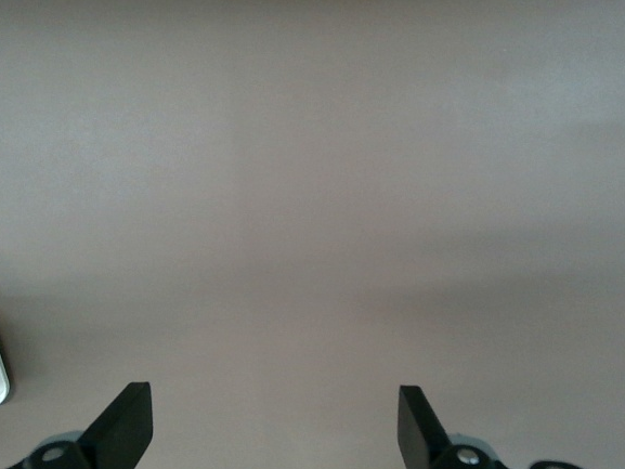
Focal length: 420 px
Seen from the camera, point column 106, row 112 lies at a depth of 536 mm.
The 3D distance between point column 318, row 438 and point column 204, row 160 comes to 429 mm.
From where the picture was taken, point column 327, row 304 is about 579 mm away.
